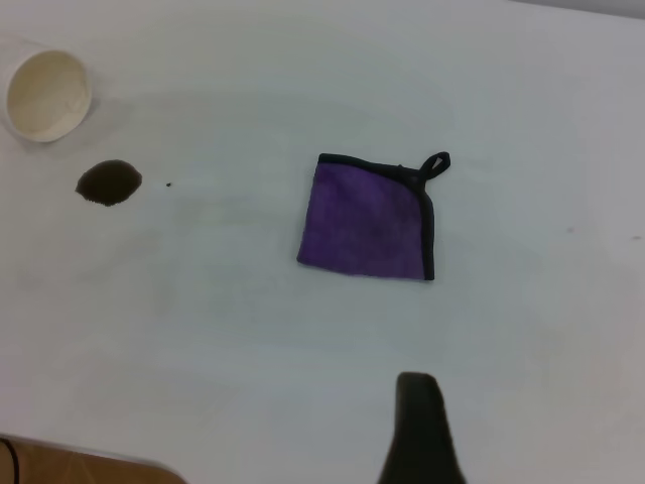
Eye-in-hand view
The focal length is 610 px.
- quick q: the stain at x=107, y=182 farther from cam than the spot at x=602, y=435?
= yes
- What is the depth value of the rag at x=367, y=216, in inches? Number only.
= 21.7
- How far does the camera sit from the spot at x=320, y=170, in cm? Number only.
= 56.3
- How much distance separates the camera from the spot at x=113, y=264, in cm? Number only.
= 52.9
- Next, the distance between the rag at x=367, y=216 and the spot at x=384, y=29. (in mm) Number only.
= 254
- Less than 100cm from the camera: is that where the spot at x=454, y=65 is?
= yes
